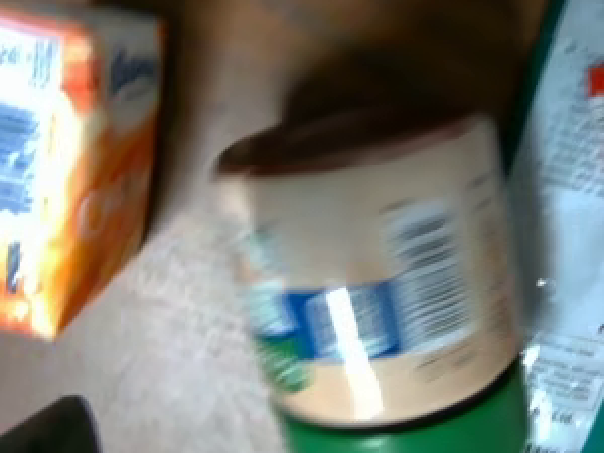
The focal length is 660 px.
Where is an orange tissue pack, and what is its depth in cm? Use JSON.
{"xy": [67, 61], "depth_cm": 13.2}
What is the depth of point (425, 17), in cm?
17.7
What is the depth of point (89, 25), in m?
0.135
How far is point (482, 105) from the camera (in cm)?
18.3
